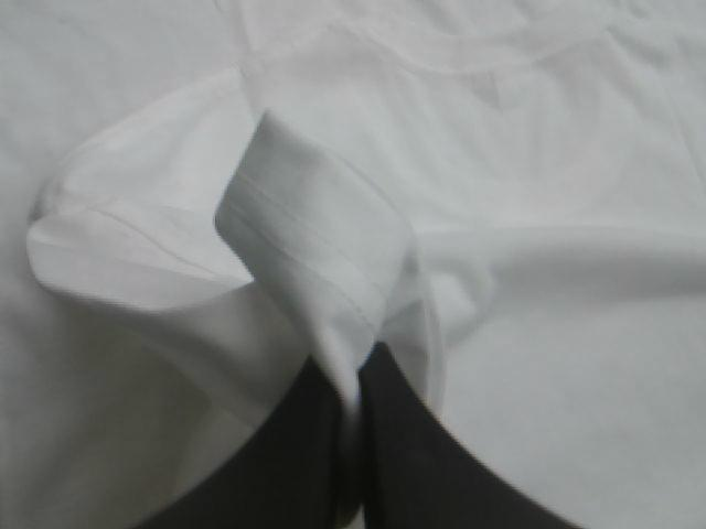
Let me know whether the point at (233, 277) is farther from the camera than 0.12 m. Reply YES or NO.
YES
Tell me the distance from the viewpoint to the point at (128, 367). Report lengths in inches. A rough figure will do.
8 in
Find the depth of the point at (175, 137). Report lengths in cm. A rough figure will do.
23 cm
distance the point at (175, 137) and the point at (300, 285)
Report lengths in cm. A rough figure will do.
15 cm
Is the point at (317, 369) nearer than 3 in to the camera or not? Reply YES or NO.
NO
